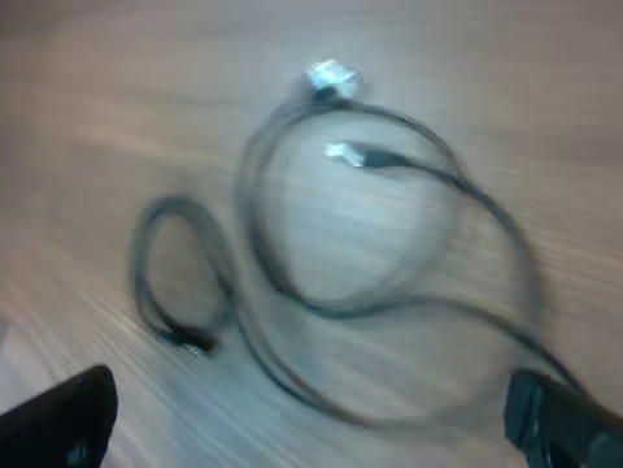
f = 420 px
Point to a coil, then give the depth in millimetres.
(142, 265), 345 millimetres
